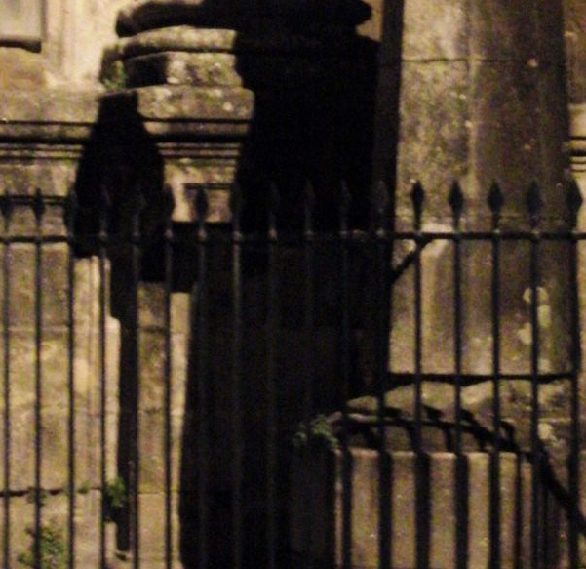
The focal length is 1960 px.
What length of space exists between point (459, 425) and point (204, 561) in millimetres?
983

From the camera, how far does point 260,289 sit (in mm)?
8010

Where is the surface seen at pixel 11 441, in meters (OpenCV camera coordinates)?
(-1.13, 0.63, 7.84)

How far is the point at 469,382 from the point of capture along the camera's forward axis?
6.30 meters

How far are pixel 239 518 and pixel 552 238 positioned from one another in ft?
4.58

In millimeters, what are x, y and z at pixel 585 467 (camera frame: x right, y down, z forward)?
(926, 580, 6194)

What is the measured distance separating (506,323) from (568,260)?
299 millimetres

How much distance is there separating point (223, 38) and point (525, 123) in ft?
5.94

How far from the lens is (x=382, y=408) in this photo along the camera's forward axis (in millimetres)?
6052

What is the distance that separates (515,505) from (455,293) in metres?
0.69

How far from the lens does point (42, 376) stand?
789 cm

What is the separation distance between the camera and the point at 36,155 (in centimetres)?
793

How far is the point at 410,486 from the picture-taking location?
606 cm

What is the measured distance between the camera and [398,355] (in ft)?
20.9

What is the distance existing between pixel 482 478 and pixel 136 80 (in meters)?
2.69

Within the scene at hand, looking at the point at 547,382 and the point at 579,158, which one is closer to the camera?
the point at 547,382

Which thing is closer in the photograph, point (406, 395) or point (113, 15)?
point (406, 395)

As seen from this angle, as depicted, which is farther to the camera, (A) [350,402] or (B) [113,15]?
(B) [113,15]

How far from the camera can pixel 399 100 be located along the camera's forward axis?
6454 mm

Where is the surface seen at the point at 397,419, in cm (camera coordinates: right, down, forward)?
(33, 43, 622)

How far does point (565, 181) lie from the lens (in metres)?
6.53
